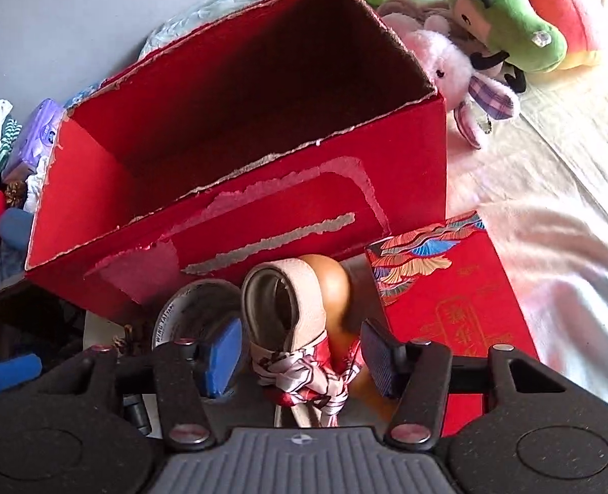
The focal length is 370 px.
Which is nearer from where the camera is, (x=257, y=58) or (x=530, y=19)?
(x=530, y=19)

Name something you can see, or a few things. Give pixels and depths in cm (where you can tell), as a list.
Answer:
- pale handbag (287, 309)
- flat red packet (449, 293): 21.9 cm
- red patterned scarf (310, 382): 19.2 cm

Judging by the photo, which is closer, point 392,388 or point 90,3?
point 392,388

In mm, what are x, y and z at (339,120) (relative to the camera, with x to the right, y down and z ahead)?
(37, -128, 367)

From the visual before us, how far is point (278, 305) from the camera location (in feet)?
0.754

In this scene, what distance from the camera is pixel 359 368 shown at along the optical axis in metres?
0.218

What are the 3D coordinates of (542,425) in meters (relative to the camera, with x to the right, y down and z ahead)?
(0.044, 0.033, 0.054)

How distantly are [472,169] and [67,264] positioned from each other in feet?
1.070

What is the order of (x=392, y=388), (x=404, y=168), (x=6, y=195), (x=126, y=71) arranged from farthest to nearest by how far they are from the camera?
(x=6, y=195), (x=126, y=71), (x=404, y=168), (x=392, y=388)

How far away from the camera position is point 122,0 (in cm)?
58.1

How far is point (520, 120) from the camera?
0.999 feet

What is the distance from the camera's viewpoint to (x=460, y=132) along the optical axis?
0.311m

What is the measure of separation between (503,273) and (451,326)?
4.8 centimetres

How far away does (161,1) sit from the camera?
60.9cm

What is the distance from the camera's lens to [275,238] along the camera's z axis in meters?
0.252

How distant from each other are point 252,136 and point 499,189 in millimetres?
257

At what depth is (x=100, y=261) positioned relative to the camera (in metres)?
0.225

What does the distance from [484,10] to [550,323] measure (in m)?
0.267
